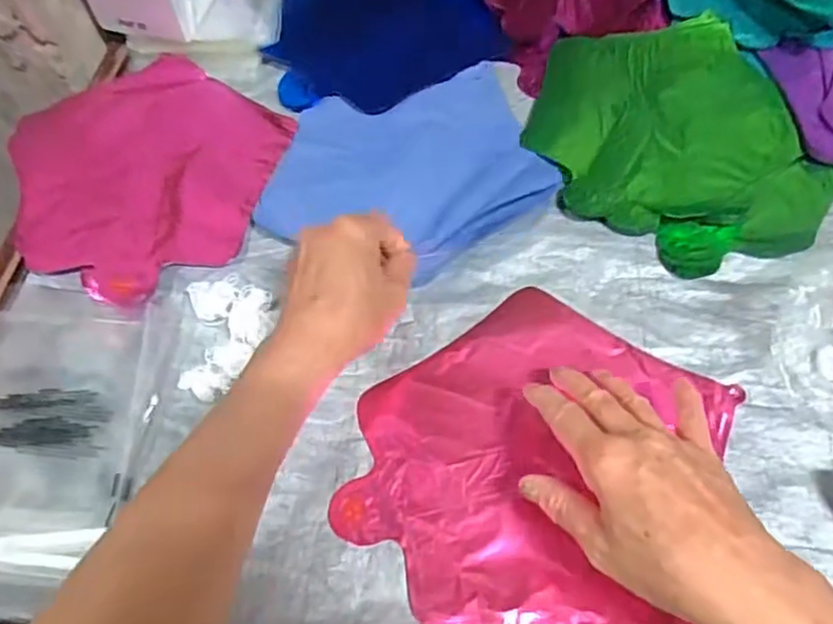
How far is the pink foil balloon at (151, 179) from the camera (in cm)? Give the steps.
Edge pixels: (9, 140), (293, 140)
Physical size: about 24.7 cm
Apparent size = 293 - 9 = 284 px
Focal length: about 650 px
Depth = focal length * physical size / apparent size = 650 * 24.7 / 284 = 56.5 cm
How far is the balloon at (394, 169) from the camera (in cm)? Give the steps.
Edge pixels: (264, 227), (519, 97)
Physical size: about 24.4 cm
Apparent size = sqrt((519 - 264)^2 + (227 - 97)^2) = 286 px
Depth = focal length * physical size / apparent size = 650 * 24.4 / 286 = 55.5 cm
